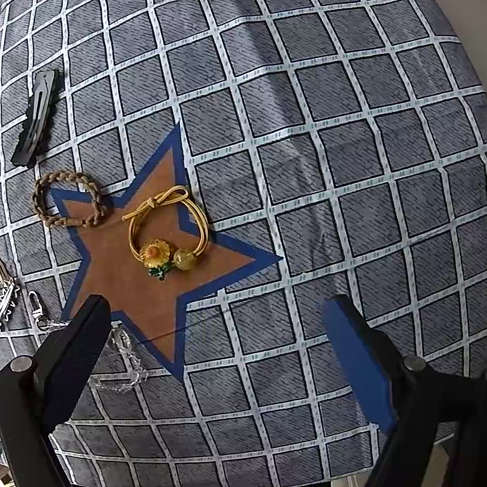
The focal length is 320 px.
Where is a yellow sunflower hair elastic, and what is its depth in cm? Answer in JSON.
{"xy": [158, 256], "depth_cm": 18.7}
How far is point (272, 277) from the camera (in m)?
0.180
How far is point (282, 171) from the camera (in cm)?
18.0
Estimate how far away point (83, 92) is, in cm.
20.6
